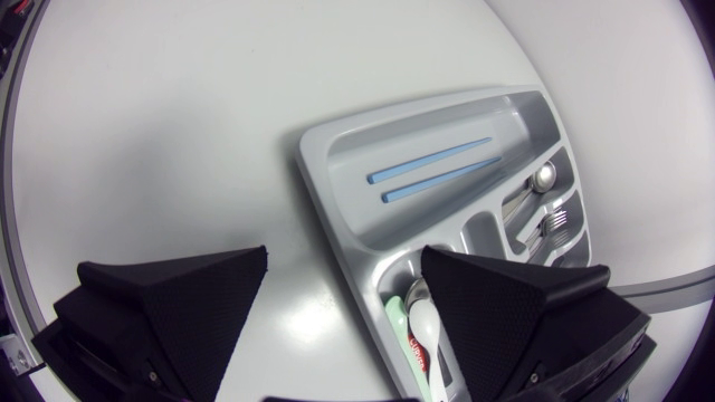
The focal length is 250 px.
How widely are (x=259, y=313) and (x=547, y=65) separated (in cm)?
71.2

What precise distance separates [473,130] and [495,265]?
0.223 meters

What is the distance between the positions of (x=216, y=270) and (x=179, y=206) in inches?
3.55

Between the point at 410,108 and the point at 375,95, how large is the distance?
54 mm

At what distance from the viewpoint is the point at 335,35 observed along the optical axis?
0.211 meters

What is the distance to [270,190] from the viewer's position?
0.159 metres

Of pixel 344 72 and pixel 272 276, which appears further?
pixel 344 72

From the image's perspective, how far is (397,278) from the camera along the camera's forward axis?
0.174 metres

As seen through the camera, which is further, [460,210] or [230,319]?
[460,210]

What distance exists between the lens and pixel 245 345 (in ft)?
0.422

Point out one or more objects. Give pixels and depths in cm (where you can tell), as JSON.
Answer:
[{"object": "white spoon", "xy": [423, 334], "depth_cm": 16.8}, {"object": "organizer", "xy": [336, 184]}]

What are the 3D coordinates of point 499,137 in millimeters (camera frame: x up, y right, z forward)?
(63, 191, 274)

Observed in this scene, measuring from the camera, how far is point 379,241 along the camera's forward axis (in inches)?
6.54

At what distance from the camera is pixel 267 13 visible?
7.46 inches

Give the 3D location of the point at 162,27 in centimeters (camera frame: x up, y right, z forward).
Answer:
(14.4, -16.5, 14.7)

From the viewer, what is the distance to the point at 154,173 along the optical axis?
13.1 centimetres

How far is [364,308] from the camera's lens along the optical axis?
13.6 cm
